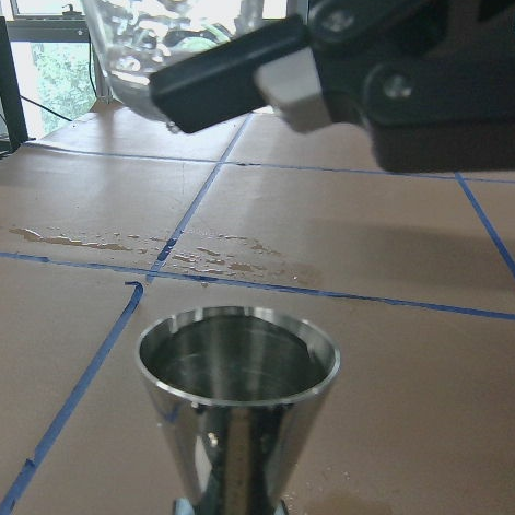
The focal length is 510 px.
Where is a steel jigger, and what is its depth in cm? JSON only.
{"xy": [240, 377], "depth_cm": 13.9}
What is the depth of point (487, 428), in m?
0.374
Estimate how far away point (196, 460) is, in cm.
11.5
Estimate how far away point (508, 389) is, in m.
0.409
